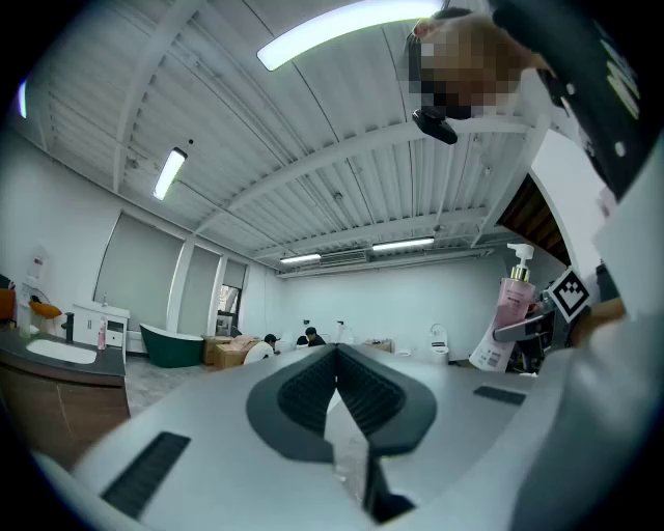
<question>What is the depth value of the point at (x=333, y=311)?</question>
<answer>4.411 m</answer>
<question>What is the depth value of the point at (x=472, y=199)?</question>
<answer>1.985 m</answer>
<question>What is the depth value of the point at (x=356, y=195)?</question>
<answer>2.231 m</answer>
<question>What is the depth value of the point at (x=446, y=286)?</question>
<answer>3.352 m</answer>
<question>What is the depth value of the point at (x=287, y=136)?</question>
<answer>1.358 m</answer>
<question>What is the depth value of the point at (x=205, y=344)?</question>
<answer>2.412 m</answer>
